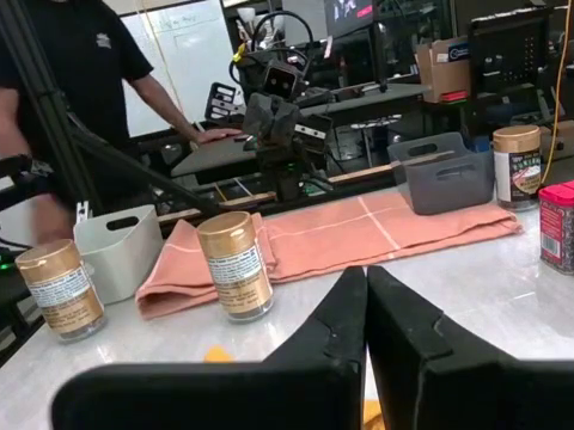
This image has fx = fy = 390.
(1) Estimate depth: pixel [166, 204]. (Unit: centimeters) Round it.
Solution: roughly 86 centimeters
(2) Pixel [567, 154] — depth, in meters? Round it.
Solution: roughly 2.08 meters
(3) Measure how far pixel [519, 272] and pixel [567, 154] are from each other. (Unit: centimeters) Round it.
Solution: roughly 222 centimeters
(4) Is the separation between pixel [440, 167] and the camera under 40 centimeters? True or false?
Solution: false
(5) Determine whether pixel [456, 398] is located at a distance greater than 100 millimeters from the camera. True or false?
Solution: false
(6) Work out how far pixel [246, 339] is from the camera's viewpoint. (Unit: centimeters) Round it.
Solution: roughly 41 centimeters
